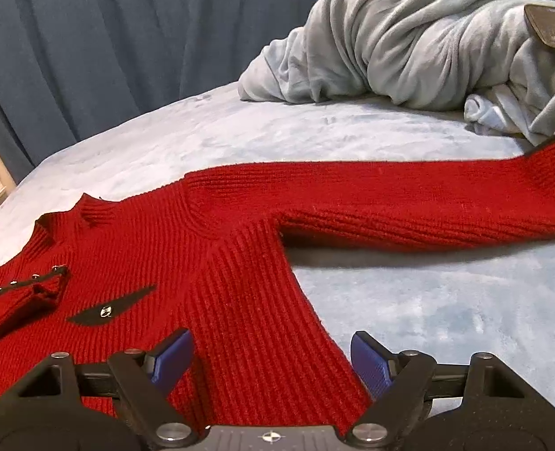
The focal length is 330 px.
- camera distance difference the spot at x=24, y=105 vs the spot at x=23, y=339: 71.3cm
- distance to the spot at x=31, y=106 minus distance to the spot at x=211, y=374: 78.7cm
- the spot at x=459, y=138 depth estimate: 37.2cm
- est. distance the spot at x=459, y=138 to the spot at x=31, y=106: 133.6cm
